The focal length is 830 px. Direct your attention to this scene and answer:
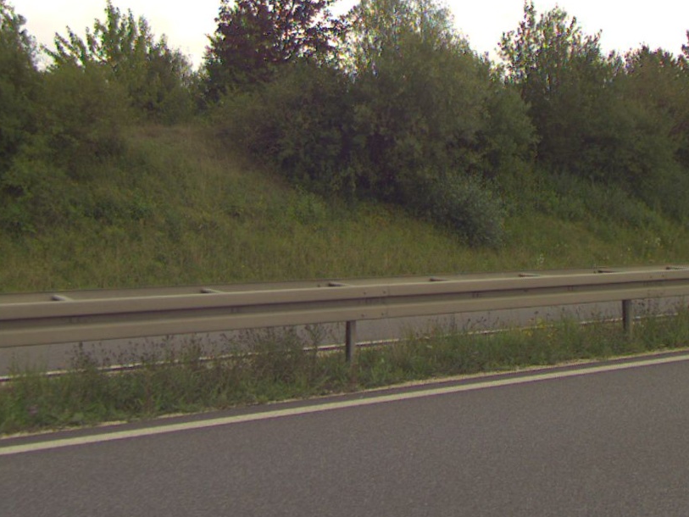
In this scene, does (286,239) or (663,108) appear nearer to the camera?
(286,239)

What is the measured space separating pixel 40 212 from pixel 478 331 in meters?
14.9

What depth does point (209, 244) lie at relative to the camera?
21787mm

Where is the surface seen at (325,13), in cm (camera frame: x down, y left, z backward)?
(-818, 68, -2858)

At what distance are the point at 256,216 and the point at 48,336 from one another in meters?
18.3

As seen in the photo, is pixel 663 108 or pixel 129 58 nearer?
pixel 129 58

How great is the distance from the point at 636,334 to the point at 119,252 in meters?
13.6

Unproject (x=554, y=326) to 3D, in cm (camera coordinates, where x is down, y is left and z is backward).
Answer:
(69, -223, -924)

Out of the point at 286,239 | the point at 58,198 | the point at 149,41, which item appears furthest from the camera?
the point at 149,41

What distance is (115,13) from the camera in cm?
3250

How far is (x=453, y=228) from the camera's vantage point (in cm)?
2725

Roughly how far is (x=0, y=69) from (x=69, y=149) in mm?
2744

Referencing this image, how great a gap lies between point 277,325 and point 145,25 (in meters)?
30.6

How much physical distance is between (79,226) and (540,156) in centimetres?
2051

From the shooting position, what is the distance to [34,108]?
72.0 feet

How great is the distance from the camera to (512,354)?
8569mm

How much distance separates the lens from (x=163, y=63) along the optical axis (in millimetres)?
34364

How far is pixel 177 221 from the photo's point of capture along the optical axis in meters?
21.5

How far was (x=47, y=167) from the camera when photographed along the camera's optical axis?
822 inches

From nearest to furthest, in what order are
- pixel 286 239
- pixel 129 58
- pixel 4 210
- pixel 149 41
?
pixel 4 210 → pixel 286 239 → pixel 129 58 → pixel 149 41

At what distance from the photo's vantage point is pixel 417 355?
26.2 ft

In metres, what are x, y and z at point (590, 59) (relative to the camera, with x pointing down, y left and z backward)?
(-8.22, -10.45, -36.23)

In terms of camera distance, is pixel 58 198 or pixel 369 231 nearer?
pixel 58 198
